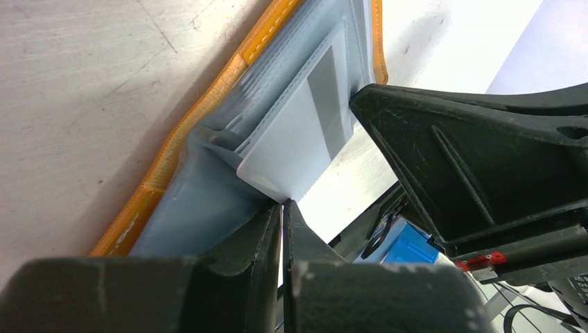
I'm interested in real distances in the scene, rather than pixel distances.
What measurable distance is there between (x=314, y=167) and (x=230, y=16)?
0.273 ft

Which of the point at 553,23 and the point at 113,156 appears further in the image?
the point at 553,23

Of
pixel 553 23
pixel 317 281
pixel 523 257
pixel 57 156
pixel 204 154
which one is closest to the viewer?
pixel 317 281

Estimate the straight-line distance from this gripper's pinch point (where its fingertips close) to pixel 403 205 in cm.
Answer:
36.4

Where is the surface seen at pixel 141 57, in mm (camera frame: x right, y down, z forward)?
(-35, -26, 69)

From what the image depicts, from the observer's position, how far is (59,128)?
6.4 centimetres

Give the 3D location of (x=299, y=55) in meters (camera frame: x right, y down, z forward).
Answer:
(0.002, -0.035, 0.091)

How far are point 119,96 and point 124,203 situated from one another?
34 millimetres

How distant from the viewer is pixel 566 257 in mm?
114

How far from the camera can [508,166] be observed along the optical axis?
119mm

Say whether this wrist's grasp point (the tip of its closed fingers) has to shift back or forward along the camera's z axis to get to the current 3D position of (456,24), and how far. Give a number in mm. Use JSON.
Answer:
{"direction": "forward", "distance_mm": 74}

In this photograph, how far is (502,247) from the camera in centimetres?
12.4

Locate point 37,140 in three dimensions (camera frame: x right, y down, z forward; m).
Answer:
(-0.054, -0.006, 0.062)

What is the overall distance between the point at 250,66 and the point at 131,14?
0.03 m

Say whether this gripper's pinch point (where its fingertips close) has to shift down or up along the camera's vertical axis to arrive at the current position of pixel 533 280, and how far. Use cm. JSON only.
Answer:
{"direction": "down", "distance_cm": 2.9}

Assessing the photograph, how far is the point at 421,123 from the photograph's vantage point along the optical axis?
4.94 inches

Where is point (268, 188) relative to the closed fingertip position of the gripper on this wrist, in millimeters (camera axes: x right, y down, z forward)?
(-4, -10, -32)

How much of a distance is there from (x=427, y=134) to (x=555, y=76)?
58.9 cm

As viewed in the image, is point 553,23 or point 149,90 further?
point 553,23

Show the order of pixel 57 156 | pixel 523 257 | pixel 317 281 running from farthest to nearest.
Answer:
pixel 523 257 → pixel 57 156 → pixel 317 281

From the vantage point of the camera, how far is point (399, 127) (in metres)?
0.13

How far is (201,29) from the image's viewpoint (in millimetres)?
76

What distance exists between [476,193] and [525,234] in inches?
0.94

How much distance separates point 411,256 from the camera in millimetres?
818

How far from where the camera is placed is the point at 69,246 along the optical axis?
82mm

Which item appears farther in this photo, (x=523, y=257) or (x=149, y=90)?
(x=523, y=257)

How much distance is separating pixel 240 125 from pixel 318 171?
0.246ft
